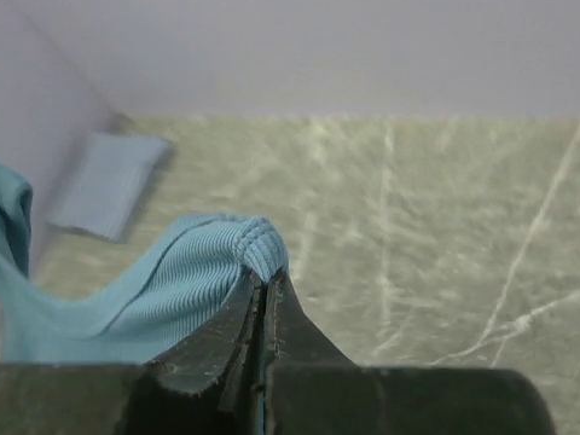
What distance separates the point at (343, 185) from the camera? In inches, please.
Around 25.9 in.

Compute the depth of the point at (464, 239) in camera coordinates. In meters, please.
Maybe 0.553 m.

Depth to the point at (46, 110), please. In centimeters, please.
It's roughly 84.0 cm from the lens.

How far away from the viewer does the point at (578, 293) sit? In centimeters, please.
Looks like 48.0 cm.

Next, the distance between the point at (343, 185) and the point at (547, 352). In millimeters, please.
Close to 318 mm.

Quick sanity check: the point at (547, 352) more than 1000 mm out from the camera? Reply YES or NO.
NO.

